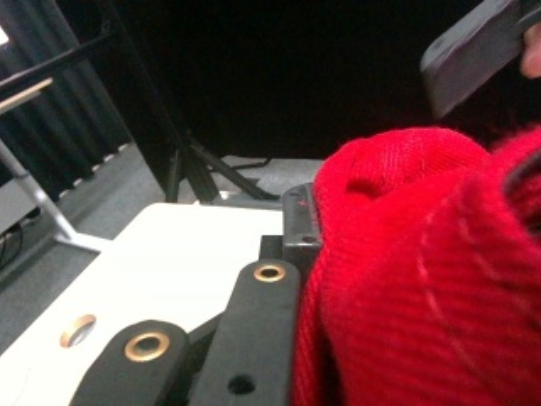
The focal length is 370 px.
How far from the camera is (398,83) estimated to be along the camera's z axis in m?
1.072

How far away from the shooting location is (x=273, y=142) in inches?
56.69

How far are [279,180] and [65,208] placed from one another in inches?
49.99

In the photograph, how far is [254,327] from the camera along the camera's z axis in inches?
2.65

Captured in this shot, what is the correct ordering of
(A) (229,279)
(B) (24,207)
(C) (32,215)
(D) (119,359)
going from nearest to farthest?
(D) (119,359) → (A) (229,279) → (B) (24,207) → (C) (32,215)

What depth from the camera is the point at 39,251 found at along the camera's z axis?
183.5cm

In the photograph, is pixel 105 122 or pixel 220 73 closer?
pixel 220 73

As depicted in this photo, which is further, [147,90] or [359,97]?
[147,90]

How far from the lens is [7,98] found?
1.045 metres

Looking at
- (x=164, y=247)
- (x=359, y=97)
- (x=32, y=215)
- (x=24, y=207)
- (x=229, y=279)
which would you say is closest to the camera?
(x=229, y=279)

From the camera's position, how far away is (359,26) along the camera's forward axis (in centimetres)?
102.9

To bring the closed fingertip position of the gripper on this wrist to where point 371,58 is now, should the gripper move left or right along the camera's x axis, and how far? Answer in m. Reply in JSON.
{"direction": "right", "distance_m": 0.282}

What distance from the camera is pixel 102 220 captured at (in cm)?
188.9

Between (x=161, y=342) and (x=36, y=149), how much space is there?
2.378m

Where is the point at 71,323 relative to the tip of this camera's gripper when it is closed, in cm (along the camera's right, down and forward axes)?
(-27.3, 15.0, 37.4)

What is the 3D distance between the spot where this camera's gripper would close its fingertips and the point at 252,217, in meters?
0.446

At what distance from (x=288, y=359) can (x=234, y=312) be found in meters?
0.015

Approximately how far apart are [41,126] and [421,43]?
1.996 m

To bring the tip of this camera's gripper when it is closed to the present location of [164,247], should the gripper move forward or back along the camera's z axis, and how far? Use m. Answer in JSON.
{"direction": "forward", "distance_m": 0.446}

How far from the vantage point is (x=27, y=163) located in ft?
6.669

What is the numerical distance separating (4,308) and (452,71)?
190.8cm

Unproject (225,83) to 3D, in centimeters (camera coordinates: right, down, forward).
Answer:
(-16.5, -44.6, 138.0)

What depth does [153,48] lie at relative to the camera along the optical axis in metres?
1.385

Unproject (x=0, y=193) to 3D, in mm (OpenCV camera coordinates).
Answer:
(-1116, -38, 1555)

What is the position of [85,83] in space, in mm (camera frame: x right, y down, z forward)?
(-1118, -722, 2256)

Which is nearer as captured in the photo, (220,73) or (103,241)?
(220,73)

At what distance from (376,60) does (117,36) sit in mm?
890
